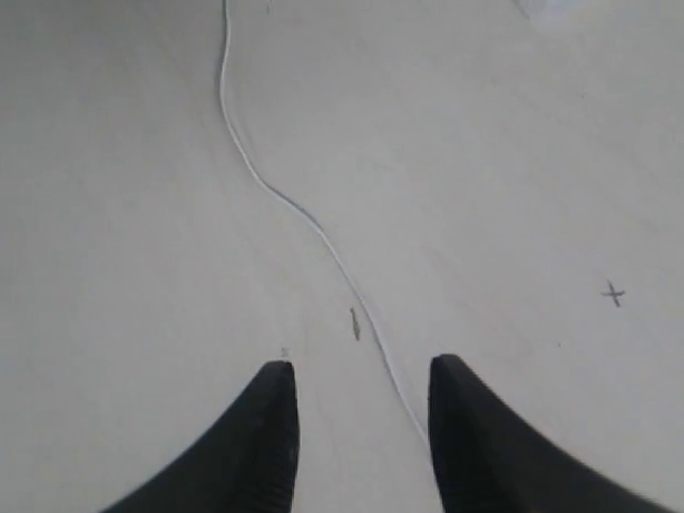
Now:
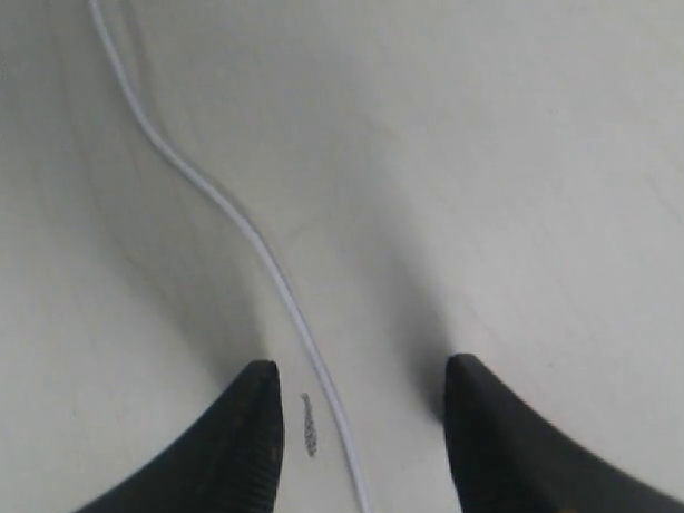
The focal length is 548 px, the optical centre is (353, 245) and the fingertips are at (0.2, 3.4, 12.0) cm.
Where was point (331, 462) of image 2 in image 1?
[368, 342]
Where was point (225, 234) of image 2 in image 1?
[303, 231]
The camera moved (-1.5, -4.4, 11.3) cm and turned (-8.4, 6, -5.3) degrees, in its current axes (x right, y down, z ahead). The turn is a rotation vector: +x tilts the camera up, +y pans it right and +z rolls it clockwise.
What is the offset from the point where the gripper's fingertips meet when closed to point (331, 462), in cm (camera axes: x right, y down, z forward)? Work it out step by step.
Same point in image 1: (368, 342)
Lens distortion: small
Corrected for the turn = (368, 342) rotated by (8.4, -6, 5.3) degrees = (305, 259)
Parallax in y = 259 - 462 = -203 px
Pixels from centre = 259 - 245 = 14 px
Depth = (focal length * move down - pixels from centre * move ahead) / parallax = (548 * (-4.4) - 14 * 11.3) / (-203) = (-2411.2 - 158.2) / (-203) = -2569.4 / (-203) = 12.7 cm
Right of the camera = (x - centre x) * depth / focal length = (331 - 353) * 12.7 / 548 = -0.5 cm
Down from the camera = (y - centre y) * depth / focal length = (462 - 245) * 12.7 / 548 = 5.0 cm
Offset = (right, down, depth) - fingertips = (-0.5, 5.0, 12.7) - (0.2, 3.4, 12.0) = (-0.7, 1.6, 0.7) cm
Between the fingers? maybe
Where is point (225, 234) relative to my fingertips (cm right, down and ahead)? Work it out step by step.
Same point in image 1: (303, 231)
Lens distortion: small
Corrected for the turn = (303, 231) rotated by (8.4, -6, 5.3) degrees = (248, 141)
Parallax in y = 141 - 234 = -93 px
Pixels from centre = 141 - 245 = -104 px
Depth = (focal length * move down - pixels from centre * move ahead) / parallax = (548 * (-4.4) - (-104) * 11.3) / (-93) = (-2411.2 - (-1175.2)) / (-93) = -1236 / (-93) = 13.3 cm
Right of the camera = (x - centre x) * depth / focal length = (225 - 353) * 13.3 / 548 = -3.1 cm
Down from the camera = (y - centre y) * depth / focal length = (234 - 245) * 13.3 / 548 = -0.3 cm
Offset = (right, down, depth) - fingertips = (-3.1, -0.3, 13.3) - (0.2, 3.4, 12.0) = (-3.3, -3.7, 1.3) cm
Between the fingers? no
